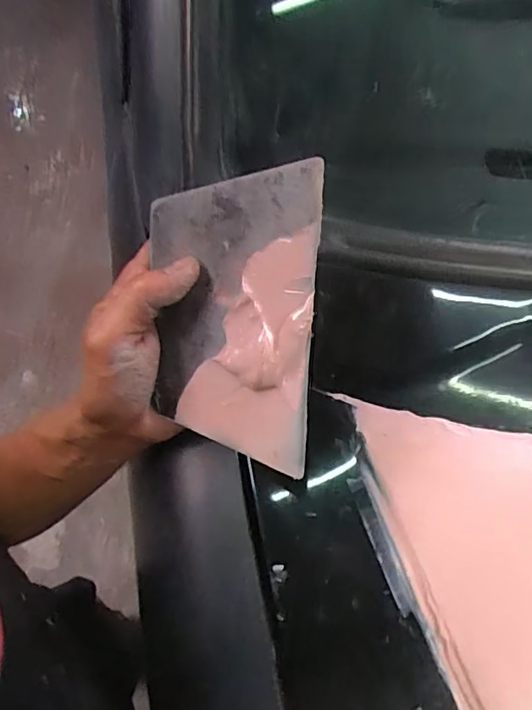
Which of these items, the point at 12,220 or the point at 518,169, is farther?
the point at 12,220

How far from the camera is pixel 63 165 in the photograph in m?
2.167

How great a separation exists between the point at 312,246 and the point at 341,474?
134mm

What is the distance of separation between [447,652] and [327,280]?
8.72 inches

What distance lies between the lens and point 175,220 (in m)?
0.270

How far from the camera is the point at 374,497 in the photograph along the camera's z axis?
0.299 metres

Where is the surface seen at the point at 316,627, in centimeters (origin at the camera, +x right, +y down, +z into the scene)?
(2.7, 14.7, 29.0)

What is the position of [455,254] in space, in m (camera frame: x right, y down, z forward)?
(0.120, -0.064, 0.342)

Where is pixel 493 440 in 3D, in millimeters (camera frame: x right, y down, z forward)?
(129, 49, 305)

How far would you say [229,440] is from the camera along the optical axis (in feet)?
0.896

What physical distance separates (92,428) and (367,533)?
16.2 centimetres

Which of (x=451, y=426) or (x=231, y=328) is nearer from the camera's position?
(x=231, y=328)

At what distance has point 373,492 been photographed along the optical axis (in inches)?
11.82

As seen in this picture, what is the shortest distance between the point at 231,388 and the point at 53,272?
1863 millimetres

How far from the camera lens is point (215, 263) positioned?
26.5 cm

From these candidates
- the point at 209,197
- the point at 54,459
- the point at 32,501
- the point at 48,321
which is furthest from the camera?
the point at 48,321

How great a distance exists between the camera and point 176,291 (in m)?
0.260

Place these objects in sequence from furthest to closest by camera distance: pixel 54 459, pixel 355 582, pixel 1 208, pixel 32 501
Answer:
pixel 1 208
pixel 32 501
pixel 54 459
pixel 355 582

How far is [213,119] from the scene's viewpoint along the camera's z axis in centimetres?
36.8

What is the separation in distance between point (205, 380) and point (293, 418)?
0.172ft

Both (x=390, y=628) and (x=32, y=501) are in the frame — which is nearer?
(x=390, y=628)

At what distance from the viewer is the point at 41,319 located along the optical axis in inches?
70.23

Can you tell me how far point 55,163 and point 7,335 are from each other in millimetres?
823
